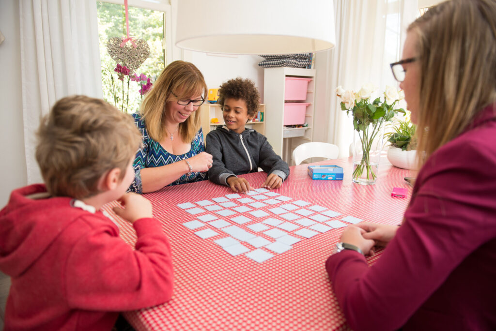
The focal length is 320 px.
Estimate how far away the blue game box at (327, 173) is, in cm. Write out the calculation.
Edges: (307, 172), (343, 172)
Actual size ≈ 21.0 cm
Size in the image = 343 - 307 = 36 px
Distance from the camera = focal length × actual size / size in the image = 320 × 21.0 / 36 = 186.7 cm
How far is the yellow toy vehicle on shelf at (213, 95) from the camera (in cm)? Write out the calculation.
Edges: (213, 88), (213, 103)
Actual size ≈ 17.4 cm
Size in the image = 103 - 88 = 15 px
Distance from the camera = focal length × actual size / size in the image = 320 × 17.4 / 15 = 371.2 cm
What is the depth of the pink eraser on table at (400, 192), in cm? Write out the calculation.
Edges: (391, 191), (407, 193)
Actual size ≈ 8.1 cm
Size in the image = √((407 - 391)² + (193 - 191)²) = 16 px
Distance from the camera = focal length × actual size / size in the image = 320 × 8.1 / 16 = 162.0 cm
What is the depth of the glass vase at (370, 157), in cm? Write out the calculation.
Edges: (371, 123), (364, 184)
Actual size ≈ 35.0 cm
Size in the image = √((371 - 364)² + (184 - 123)²) = 61 px
Distance from the camera = focal length × actual size / size in the image = 320 × 35.0 / 61 = 183.6 cm
